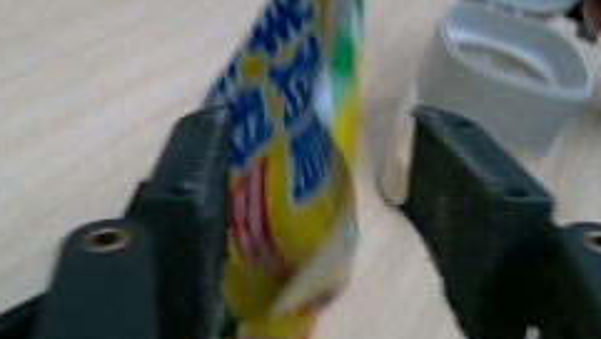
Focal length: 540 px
[request] From where this photo was taken, how far away is the spot at pixel [487, 155]?
[reply] 3.3 inches
[request] Camera-wise, the spot at pixel [125, 235] or the spot at pixel [56, 218], which is closer?
[reply] The spot at pixel [125, 235]
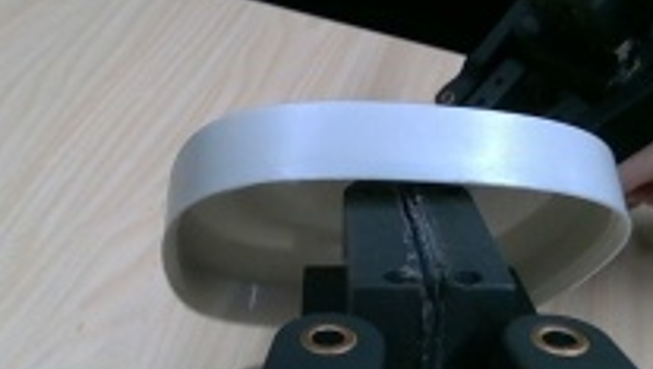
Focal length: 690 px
[request] From where this photo was taken, how far away is the spot at pixel [152, 257]?
[reply] 11.8 inches
[request] Camera-wise, the spot at pixel [269, 238] or the lid located at [399, 146], which is closer?
[reply] The lid located at [399, 146]
